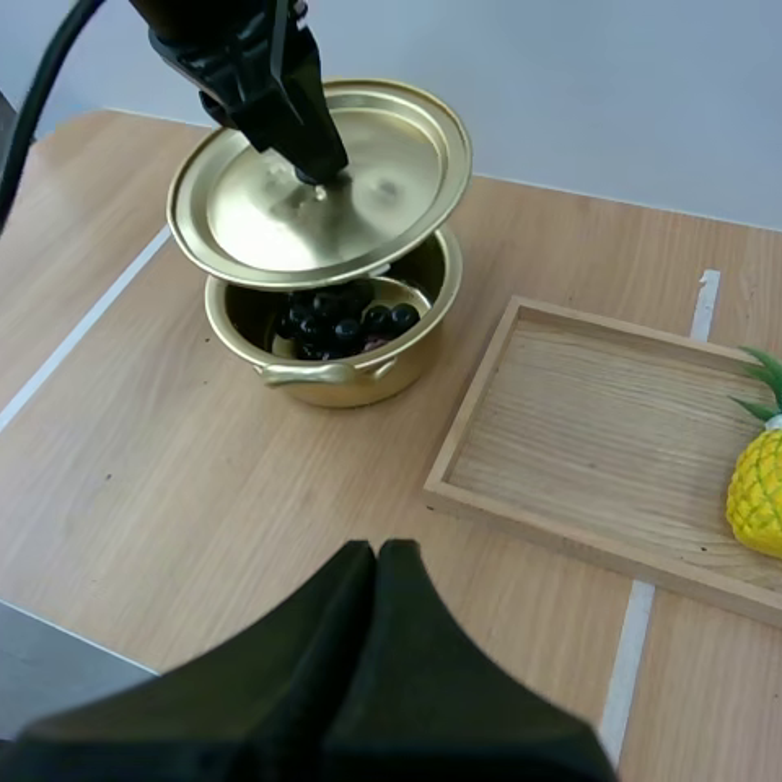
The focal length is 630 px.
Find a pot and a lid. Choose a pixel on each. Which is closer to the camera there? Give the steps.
Pot: pixel (422, 277), depth ≈ 44.3 cm
Lid: pixel (259, 228), depth ≈ 34.2 cm
Comparison: 34.2 < 44.3
Closer: lid
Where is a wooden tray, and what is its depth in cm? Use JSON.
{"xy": [597, 439], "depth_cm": 38.9}
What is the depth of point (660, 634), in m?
0.330
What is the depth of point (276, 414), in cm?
42.7
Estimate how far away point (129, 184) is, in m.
0.586
